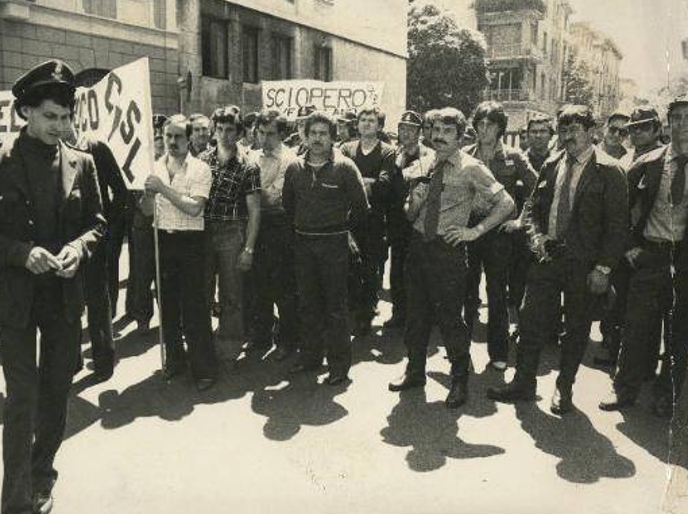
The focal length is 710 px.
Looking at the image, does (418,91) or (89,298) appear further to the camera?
(418,91)

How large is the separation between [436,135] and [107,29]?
36.6ft

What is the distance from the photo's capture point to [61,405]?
3134 millimetres

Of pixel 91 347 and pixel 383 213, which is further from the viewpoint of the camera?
pixel 383 213

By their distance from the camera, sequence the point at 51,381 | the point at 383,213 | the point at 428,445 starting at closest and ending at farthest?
the point at 51,381 → the point at 428,445 → the point at 383,213

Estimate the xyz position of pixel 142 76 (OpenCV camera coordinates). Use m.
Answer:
(-1.29, -1.16, 4.46)

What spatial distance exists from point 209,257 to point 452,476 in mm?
2374

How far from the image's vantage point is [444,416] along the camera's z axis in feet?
14.3

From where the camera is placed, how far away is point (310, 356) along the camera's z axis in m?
5.14

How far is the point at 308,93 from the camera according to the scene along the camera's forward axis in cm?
1066

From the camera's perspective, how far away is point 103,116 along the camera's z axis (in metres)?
4.74

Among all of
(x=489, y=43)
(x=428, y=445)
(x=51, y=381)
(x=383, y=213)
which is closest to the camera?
(x=51, y=381)

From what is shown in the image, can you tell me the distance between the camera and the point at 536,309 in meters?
4.49

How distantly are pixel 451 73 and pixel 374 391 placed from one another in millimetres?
27209

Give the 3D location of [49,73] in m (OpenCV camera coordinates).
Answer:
(-1.23, -0.77, 2.91)

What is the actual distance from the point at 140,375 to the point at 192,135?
1.97 meters

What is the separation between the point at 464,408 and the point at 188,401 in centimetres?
176

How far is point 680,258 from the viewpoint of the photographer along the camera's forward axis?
4.32m

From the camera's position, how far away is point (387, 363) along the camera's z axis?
5387 millimetres

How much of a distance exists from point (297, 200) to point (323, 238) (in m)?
0.33

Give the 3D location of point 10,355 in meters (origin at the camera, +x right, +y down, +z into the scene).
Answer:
(-1.38, 0.41, 2.86)

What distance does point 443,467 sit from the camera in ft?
12.0
